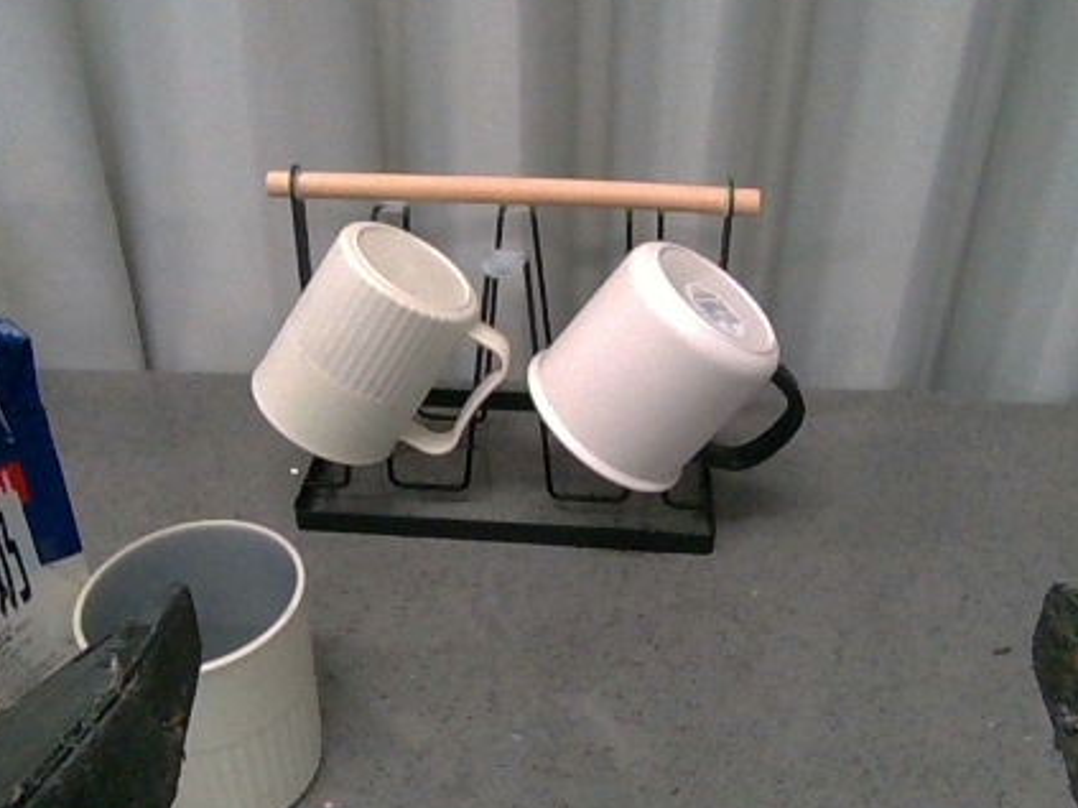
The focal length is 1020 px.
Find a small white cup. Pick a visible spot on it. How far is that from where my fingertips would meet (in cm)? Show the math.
Where the fingertips would meet: at (593, 609), depth ≈ 10.0 cm
Small white cup: at (253, 720), depth ≈ 36.6 cm
Forward = object depth − fingertip depth = 36.6 − 10.0 = 26.6 cm
Right of the fingertips ≈ -10.2 cm
Down from the fingertips ≈ 10.0 cm
Total distance = √(forward² + right² + down²) = √(26.6² + (-10.2)² + 10.0²) = 30.2 cm
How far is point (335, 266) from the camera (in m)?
0.473
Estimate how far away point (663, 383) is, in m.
0.454
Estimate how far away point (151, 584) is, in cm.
39.2
